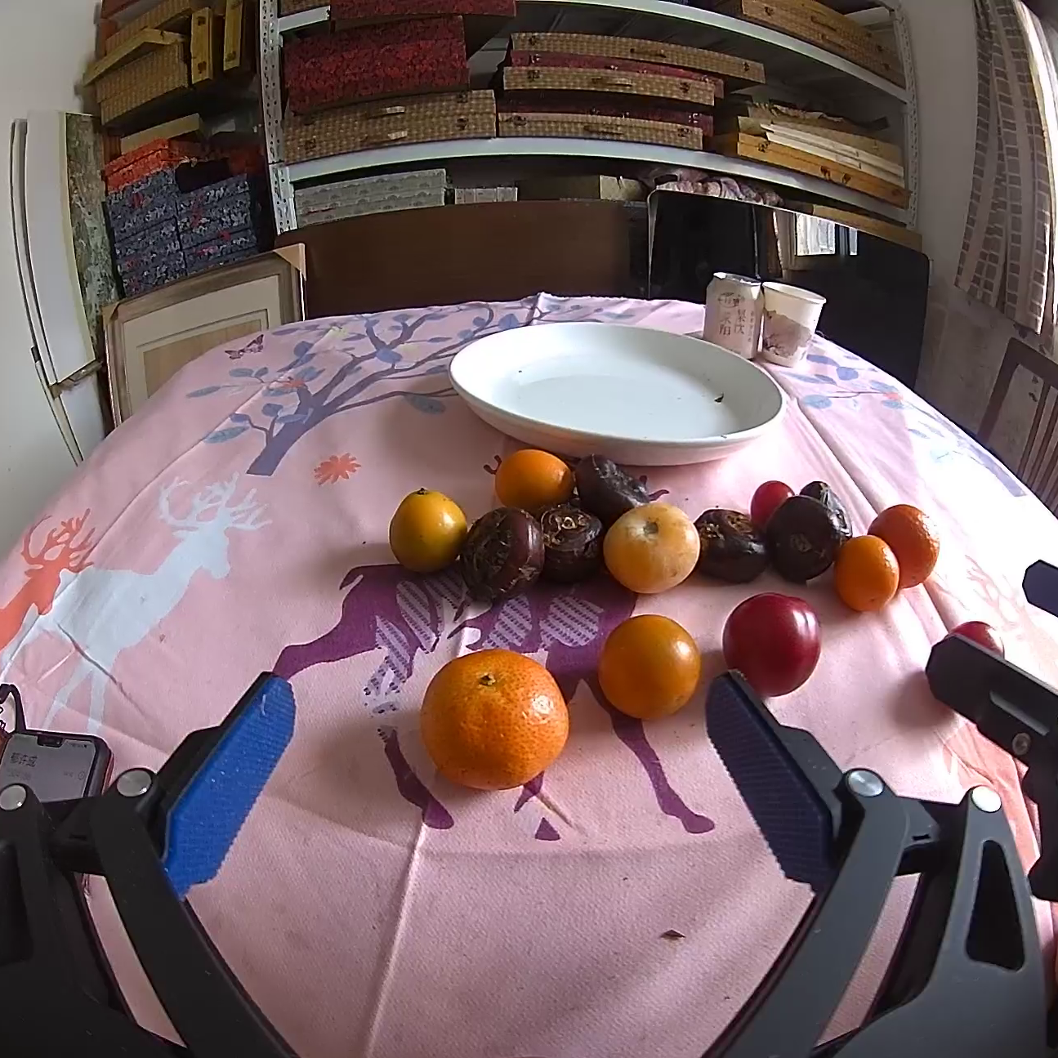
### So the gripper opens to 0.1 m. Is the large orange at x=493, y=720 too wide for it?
no

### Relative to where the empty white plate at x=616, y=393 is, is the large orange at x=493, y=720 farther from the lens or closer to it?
closer

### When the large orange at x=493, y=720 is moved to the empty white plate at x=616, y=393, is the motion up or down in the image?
up

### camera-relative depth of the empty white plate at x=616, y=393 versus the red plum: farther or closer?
farther

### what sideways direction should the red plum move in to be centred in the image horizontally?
left

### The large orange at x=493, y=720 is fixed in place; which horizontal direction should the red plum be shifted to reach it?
left

